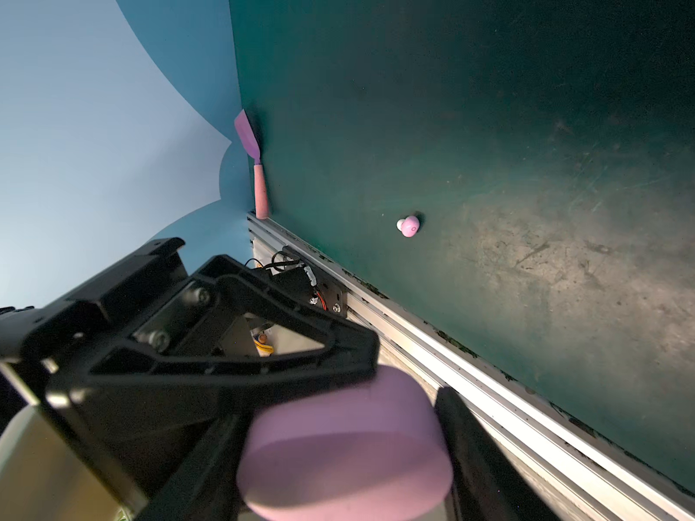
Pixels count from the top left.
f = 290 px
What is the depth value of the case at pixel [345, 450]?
about 7.4 centimetres
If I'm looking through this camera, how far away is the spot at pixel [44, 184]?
about 49.0 centimetres
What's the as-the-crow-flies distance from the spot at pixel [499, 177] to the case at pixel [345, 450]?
about 21.9 centimetres
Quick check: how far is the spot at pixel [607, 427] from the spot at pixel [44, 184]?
about 80.9 centimetres
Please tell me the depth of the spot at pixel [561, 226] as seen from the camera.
about 20.5 centimetres
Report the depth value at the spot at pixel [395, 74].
about 27.3 centimetres
